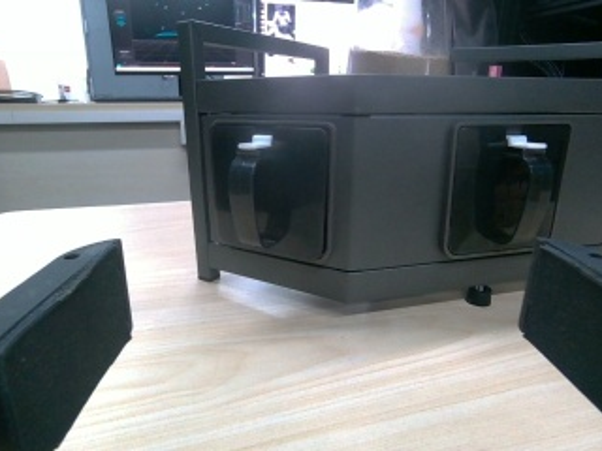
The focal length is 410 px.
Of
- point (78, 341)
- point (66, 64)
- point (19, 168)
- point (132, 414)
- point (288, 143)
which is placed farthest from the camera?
point (66, 64)

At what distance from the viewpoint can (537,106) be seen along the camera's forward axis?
0.238 m

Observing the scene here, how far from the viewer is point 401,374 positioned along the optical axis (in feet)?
0.637

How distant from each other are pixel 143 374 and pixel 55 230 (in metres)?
0.292

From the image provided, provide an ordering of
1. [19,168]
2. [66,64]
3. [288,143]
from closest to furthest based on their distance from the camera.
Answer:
[288,143] → [19,168] → [66,64]

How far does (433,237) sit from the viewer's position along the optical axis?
24.0 centimetres

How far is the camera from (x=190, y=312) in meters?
0.248

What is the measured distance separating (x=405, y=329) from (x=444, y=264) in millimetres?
47

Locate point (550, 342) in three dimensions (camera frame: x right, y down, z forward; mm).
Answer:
(52, 25, 88)

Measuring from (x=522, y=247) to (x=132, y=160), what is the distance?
4.824ft

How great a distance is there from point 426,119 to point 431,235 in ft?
0.218

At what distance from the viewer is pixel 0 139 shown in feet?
4.299

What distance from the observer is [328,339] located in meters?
0.224

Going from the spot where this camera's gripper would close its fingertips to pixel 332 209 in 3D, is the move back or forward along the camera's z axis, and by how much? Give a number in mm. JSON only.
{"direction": "forward", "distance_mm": 107}

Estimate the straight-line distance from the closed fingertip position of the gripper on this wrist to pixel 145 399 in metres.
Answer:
0.113

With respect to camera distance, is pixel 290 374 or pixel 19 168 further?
pixel 19 168

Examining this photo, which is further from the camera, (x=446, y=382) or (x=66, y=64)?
(x=66, y=64)

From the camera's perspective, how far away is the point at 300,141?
8.65 inches

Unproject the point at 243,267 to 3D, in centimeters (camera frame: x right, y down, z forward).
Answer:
(-3.8, 2.8, 26.8)

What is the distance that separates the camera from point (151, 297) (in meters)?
0.268

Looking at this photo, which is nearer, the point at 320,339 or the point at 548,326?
the point at 548,326

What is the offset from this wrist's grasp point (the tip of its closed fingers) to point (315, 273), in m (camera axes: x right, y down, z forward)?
(0.003, 0.020, 0.124)

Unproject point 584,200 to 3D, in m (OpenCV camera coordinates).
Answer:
(0.182, -0.016, 0.270)

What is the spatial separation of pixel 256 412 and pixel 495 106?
0.656 ft

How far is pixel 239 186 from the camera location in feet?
0.691

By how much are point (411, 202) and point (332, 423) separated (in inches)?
4.84

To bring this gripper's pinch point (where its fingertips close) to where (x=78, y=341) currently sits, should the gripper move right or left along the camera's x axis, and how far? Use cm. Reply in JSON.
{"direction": "left", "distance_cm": 4.5}
